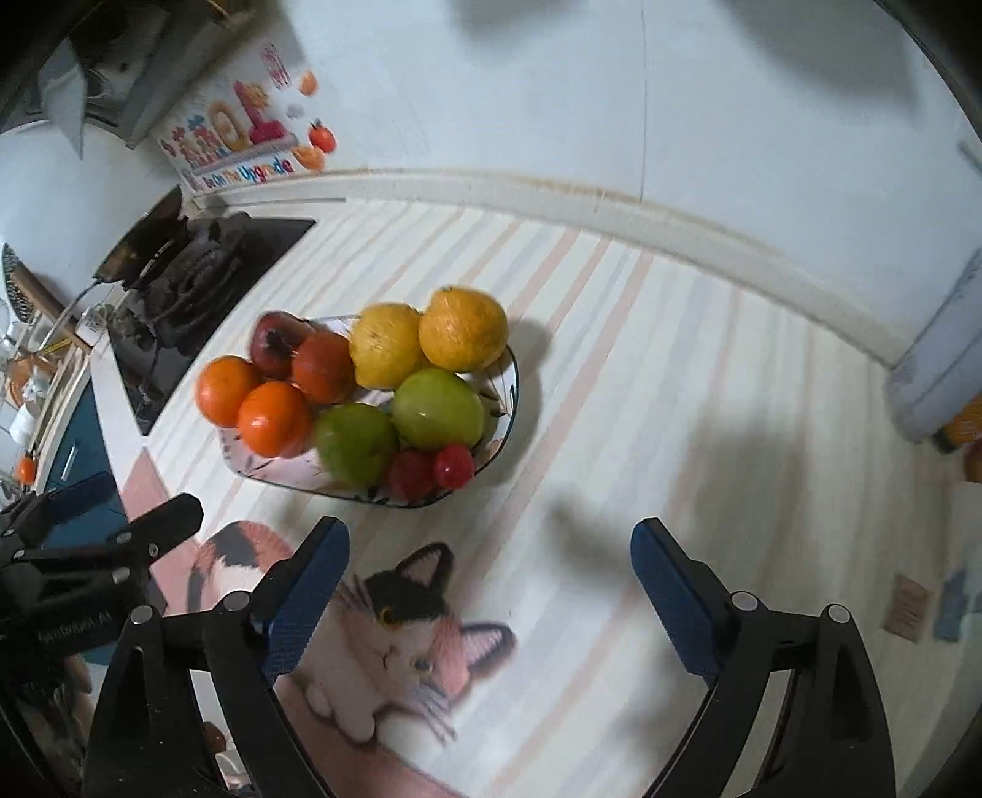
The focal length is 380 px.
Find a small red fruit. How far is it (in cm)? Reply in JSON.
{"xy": [452, 464], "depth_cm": 21.3}
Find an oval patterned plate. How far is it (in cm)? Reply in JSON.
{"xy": [496, 383], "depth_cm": 26.6}
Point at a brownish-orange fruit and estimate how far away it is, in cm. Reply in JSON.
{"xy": [226, 380], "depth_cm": 26.3}
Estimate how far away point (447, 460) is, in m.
0.214
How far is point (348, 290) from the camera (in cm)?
37.8
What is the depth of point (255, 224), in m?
0.543
